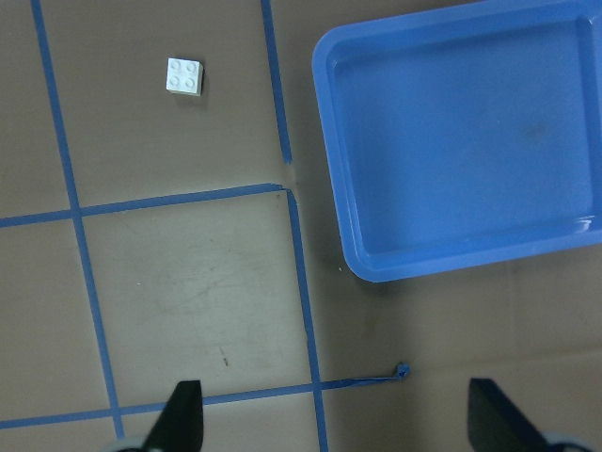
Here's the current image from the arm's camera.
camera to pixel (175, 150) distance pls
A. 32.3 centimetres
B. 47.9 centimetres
B
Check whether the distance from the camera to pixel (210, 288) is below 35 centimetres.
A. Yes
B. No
B
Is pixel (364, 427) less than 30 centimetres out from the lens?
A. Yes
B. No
B
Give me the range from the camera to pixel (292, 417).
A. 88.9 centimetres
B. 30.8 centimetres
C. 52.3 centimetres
C
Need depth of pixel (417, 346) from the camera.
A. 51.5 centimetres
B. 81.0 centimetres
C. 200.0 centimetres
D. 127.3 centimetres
A
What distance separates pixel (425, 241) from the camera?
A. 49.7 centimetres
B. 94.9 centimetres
A
